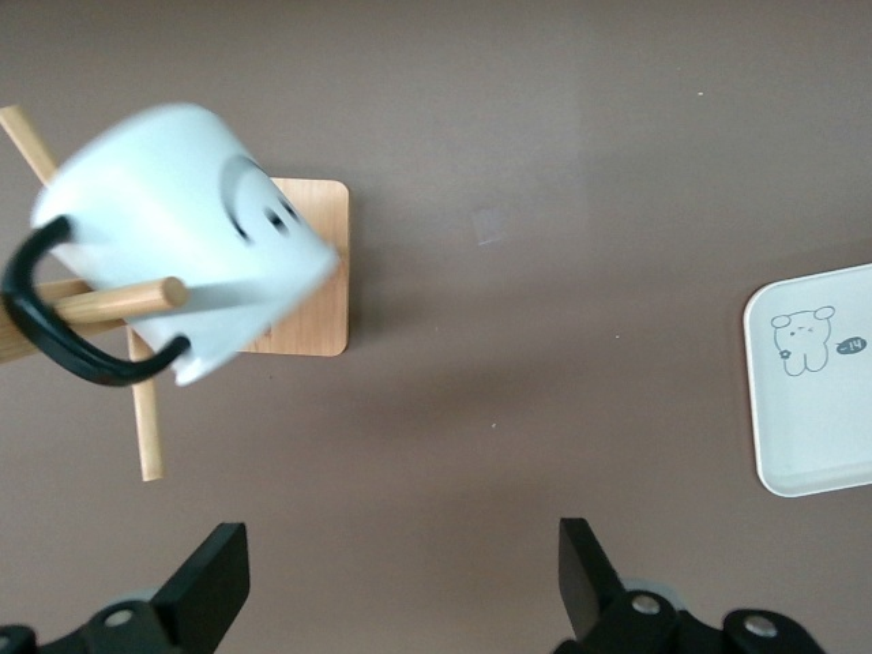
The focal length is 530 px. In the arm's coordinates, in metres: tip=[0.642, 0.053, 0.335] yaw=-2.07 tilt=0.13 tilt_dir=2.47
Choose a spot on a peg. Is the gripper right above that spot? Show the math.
Peg: at (102, 301)
Spot straight below the gripper: (437, 322)
Offset right in the image ≈ -0.097 m
Offset up in the image ≈ 0.071 m
Image right, in the arm's axes = (cos(yaw), sin(yaw)) = (cos(-2.07), sin(-2.07)) = (-0.479, -0.878)
Image up, in the arm's axes = (-sin(yaw), cos(yaw)) = (0.878, -0.479)
Move = offset right · image right + offset up · image up = -0.097 · (-0.479, -0.878) + 0.071 · (0.878, -0.479) = (0.109, 0.051) m
Goal = tip + move = (0.642, 0.053) + (0.109, 0.051) = (0.751, 0.104) m
Length of the move = √(0.109² + 0.051²) = 0.120 m
Lined up (within 0.02 m)? 0.120 ≥ 0.02, so no
